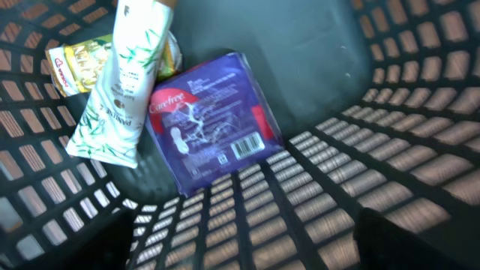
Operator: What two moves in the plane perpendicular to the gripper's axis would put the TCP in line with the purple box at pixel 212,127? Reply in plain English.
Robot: It's 3.0 cm left and 3.2 cm down.
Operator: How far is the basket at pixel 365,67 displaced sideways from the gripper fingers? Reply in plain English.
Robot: Looks like 15.6 cm right.
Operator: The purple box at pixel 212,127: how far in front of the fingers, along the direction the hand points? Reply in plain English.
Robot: The purple box at pixel 212,127 is 16.3 cm ahead.
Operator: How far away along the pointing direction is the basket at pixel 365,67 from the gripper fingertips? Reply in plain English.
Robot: 24.0 cm forward.
